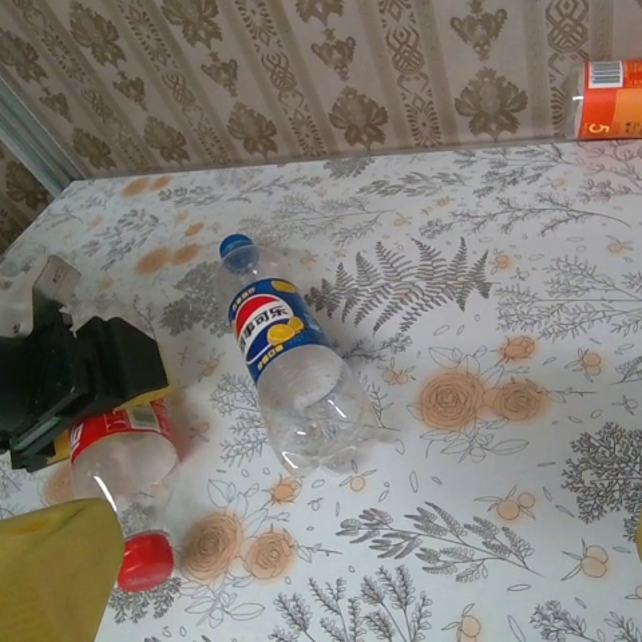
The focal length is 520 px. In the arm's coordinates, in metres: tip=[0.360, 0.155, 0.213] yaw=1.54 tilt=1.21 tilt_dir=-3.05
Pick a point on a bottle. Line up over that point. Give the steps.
Bottle: pixel (317, 411)
Spot straight below the gripper: below the picture
Offset right in the picture ≈ -0.076 m
Offset up in the picture ≈ 0.124 m
Picture right, in the arm's axes = (cos(yaw), sin(yaw)) = (cos(1.54), sin(1.54)) = (0.031, 1.000)
Picture up, in the arm's axes = (-sin(yaw), cos(yaw)) = (-1.000, 0.031)
Move = offset right * picture right + offset up * picture up = -0.076 * (0.031, 1.000) + 0.124 * (-1.000, 0.031) = (-0.126, -0.072) m
Target = tip + move = (0.360, 0.155) + (-0.126, -0.072) = (0.234, 0.083) m
Length of the move = sqrt((-0.126)^2 + (-0.072)^2) = 0.145 m
Already lined up (within 0.02 m)? 0.145 >= 0.02, so no
